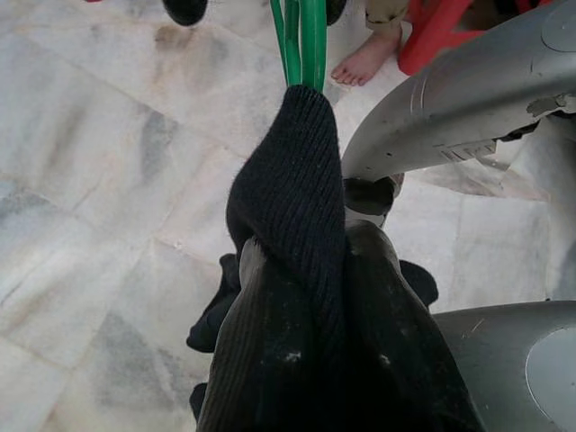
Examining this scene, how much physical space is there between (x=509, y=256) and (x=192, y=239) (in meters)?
0.76

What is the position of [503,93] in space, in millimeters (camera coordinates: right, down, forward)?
(159, -93, 271)

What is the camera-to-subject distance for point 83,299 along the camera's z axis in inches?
29.54

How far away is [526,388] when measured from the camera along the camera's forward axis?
0.608ft

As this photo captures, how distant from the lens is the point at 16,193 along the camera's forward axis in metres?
0.79

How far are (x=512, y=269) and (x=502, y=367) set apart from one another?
799mm

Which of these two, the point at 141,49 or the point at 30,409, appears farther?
the point at 141,49

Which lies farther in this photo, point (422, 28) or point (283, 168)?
point (422, 28)

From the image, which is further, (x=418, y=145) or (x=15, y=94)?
(x=15, y=94)

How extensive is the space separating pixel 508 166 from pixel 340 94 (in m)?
0.49

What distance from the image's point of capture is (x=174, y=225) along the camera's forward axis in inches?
32.04

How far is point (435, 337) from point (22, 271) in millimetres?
913

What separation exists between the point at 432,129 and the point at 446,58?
0.201 feet

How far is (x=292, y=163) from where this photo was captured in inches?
2.76

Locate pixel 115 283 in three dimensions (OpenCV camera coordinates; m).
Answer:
(-0.373, 0.142, 0.766)

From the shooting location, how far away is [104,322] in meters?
0.74

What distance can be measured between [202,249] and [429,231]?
543 millimetres

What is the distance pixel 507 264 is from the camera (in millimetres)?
878

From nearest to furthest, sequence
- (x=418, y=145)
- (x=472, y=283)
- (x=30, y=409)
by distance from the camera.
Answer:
1. (x=418, y=145)
2. (x=30, y=409)
3. (x=472, y=283)

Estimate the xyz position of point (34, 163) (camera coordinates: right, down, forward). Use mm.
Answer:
(-581, -119, 814)

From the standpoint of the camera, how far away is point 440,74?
315 mm

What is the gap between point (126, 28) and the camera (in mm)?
946

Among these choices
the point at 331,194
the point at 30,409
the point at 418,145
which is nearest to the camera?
the point at 331,194
